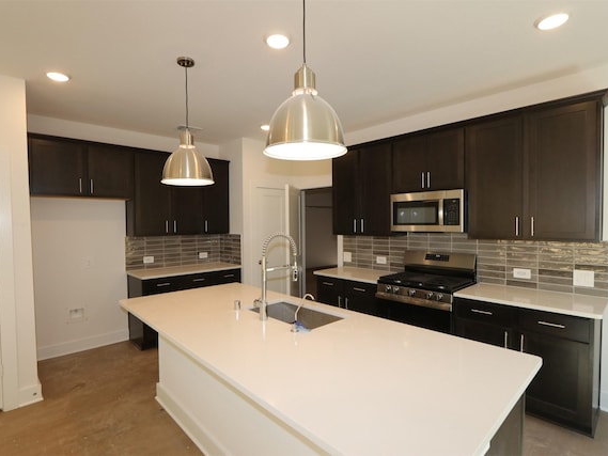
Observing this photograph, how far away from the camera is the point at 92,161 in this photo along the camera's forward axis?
358 cm

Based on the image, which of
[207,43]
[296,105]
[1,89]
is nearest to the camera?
[296,105]

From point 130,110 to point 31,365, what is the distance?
2498 mm

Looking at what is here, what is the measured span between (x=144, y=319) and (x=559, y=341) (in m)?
2.81

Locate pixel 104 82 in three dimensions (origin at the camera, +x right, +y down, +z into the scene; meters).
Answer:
(-1.64, -1.19, 2.67)

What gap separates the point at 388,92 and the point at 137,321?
3.79m

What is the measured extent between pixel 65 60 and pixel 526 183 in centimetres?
356

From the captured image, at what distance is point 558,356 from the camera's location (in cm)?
227

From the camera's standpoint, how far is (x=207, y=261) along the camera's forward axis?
488 cm

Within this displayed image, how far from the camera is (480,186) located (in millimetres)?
2852

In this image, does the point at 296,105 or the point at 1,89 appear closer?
the point at 296,105

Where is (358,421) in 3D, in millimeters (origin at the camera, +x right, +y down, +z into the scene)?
(171, 607, 1023)

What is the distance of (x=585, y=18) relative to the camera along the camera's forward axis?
186 cm

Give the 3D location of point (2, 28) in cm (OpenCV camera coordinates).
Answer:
(-178, -118, 192)

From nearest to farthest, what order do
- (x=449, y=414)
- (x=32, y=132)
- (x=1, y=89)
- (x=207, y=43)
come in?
(x=449, y=414)
(x=207, y=43)
(x=1, y=89)
(x=32, y=132)

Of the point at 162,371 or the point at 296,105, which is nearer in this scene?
the point at 296,105

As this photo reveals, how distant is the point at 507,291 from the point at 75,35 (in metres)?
3.67

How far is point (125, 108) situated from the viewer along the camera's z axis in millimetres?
3276

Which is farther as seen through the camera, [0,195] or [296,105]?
[0,195]

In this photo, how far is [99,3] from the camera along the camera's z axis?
1.70m

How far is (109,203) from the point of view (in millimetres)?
4058

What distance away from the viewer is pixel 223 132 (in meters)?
4.25

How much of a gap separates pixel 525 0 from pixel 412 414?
2.06m
